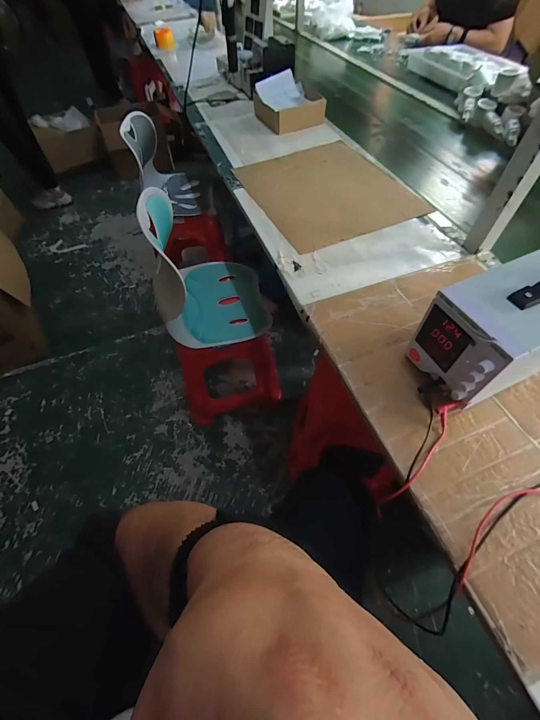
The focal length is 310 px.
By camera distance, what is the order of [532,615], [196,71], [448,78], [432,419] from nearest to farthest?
[532,615], [432,419], [448,78], [196,71]

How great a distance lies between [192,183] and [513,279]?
135.9 centimetres

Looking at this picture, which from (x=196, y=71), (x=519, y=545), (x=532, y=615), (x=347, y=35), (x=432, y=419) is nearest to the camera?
(x=532, y=615)

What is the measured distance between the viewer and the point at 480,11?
1388mm

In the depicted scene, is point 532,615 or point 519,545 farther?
point 519,545

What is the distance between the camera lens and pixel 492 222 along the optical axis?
0.620 meters

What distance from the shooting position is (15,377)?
142.3 cm

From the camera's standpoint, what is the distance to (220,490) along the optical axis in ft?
3.688

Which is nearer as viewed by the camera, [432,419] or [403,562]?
[432,419]

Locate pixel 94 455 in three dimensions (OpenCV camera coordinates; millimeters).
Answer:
(-682, 373, 1214)

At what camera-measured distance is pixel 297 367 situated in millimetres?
1401

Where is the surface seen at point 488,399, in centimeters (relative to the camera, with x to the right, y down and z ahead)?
(33.9, 6.2, 48.6)

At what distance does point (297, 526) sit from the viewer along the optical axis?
2.137 feet

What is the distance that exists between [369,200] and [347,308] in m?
0.378

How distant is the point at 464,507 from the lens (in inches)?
15.81

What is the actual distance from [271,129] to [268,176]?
36.2 centimetres

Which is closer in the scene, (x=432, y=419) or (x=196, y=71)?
(x=432, y=419)

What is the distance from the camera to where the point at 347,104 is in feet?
4.136

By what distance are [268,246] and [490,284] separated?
453mm

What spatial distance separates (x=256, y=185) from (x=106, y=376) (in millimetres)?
1035

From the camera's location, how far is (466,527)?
39.1cm

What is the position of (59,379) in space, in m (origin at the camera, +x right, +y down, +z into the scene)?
(-0.937, 0.086, 1.391)

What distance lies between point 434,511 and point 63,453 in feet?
4.180
